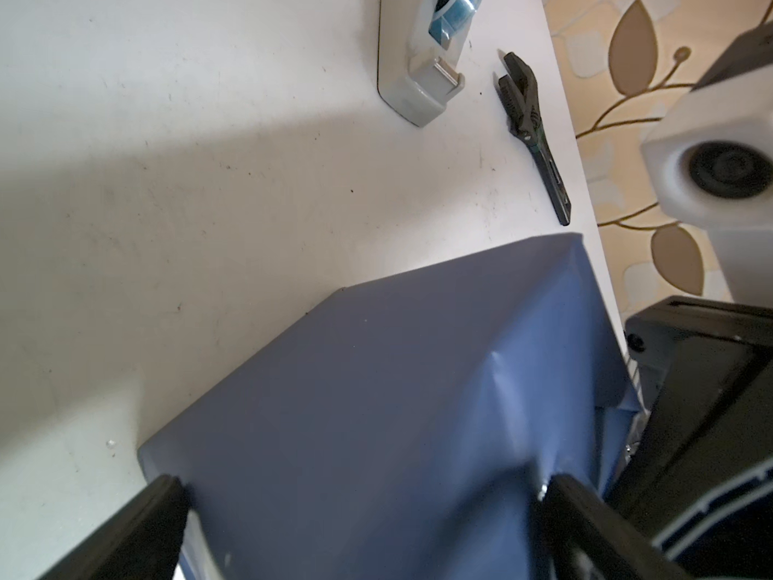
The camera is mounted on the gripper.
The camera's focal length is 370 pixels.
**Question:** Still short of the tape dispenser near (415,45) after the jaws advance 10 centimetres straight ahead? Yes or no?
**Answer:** Yes.

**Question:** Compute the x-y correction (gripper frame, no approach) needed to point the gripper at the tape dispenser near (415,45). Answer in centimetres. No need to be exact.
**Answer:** It's 4 centimetres right and 11 centimetres up in the gripper's frame.

